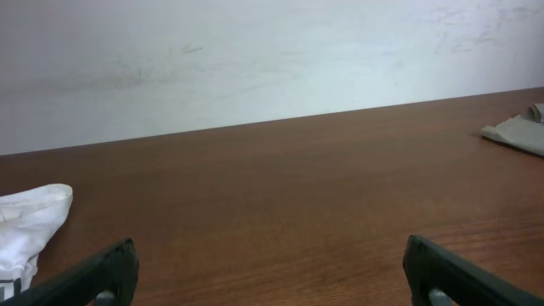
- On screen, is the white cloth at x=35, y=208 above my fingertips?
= yes
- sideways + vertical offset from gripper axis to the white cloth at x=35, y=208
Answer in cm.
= 29.8 left and 14.1 down
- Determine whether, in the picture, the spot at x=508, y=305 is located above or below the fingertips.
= below
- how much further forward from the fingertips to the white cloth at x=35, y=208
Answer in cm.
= 20.6
